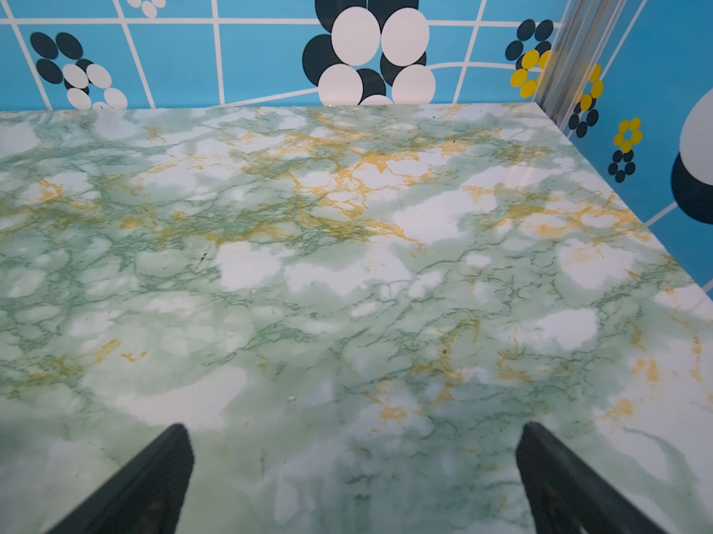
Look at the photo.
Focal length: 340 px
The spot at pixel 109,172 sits 0.280 meters from the camera.
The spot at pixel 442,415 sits 0.175 meters from the camera.
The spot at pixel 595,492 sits 0.070 meters from the camera.
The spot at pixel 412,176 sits 0.299 meters from the camera.
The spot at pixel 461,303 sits 0.218 meters from the camera.
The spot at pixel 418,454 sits 0.163 meters from the camera.
